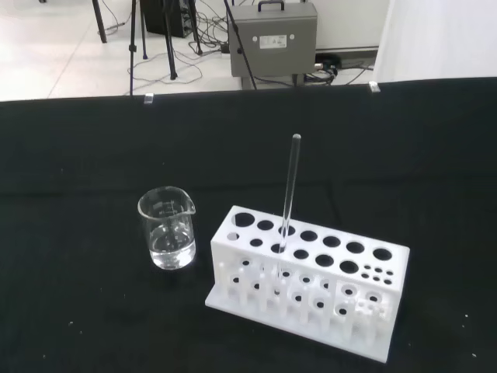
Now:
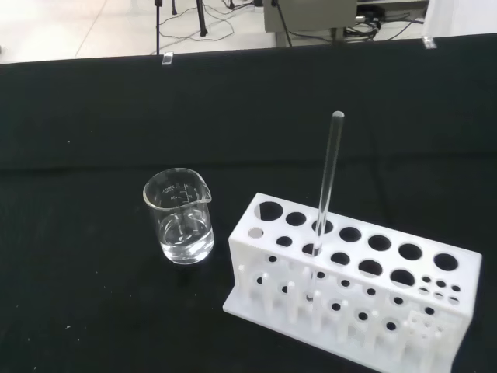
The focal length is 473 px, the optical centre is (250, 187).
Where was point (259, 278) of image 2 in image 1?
[235, 278]
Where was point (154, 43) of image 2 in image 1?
[128, 84]
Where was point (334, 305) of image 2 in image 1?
[297, 297]
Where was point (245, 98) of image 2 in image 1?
[219, 132]
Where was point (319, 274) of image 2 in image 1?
[284, 274]
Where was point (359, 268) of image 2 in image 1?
[316, 260]
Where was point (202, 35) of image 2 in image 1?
[172, 78]
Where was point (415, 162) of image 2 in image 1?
[362, 184]
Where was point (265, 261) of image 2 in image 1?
[240, 264]
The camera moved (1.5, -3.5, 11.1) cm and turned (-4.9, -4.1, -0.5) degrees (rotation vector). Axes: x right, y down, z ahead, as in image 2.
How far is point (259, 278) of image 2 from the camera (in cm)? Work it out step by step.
Same point in image 1: (235, 278)
Lens distortion: small
With the camera's turn undone = (235, 278) rotated by (4.9, 4.1, 0.5) degrees = (268, 237)
Shift in y = 237 − 278 = -41 px
Pixels from centre = 237 − 187 = 50 px
Depth = (focal length × move down − pixels from centre × move ahead) ÷ shift = (473 × (-3.5) − 50 × 11.1) ÷ (-41) = (-1655.5 − 555) ÷ (-41) = -2210.5 ÷ (-41) = 53.9 cm
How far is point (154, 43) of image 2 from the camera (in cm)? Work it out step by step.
Same point in image 1: (128, 84)
Lens distortion: small
With the camera's turn undone = (128, 84) rotated by (4.9, 4.1, 0.5) degrees = (162, 42)
Shift in x = 162 − 154 = 8 px, too small to triangulate
Depth by eye ≈ 262.5 cm
